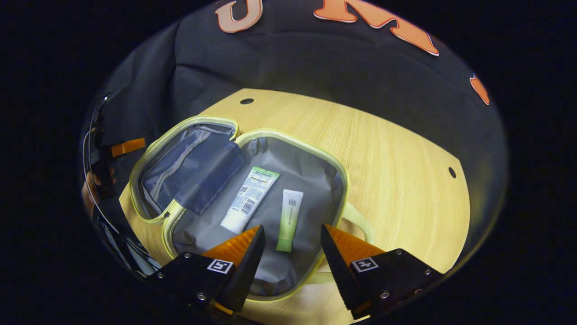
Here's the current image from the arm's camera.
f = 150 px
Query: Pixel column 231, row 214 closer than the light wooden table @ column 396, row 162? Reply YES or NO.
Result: YES
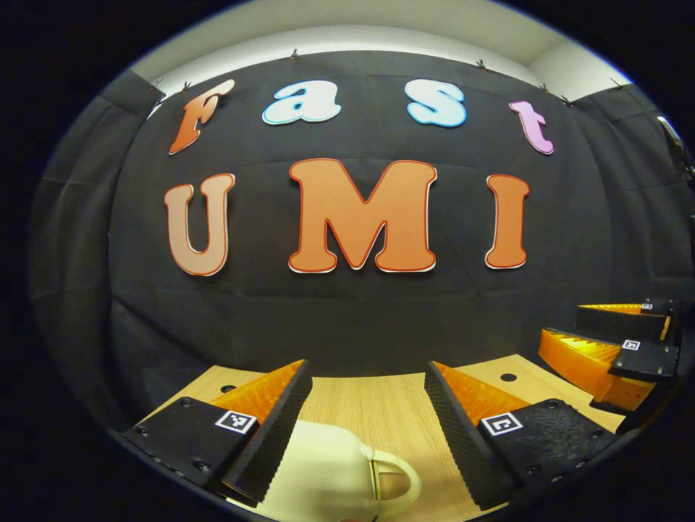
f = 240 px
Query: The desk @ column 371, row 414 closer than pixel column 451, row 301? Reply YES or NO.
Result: YES
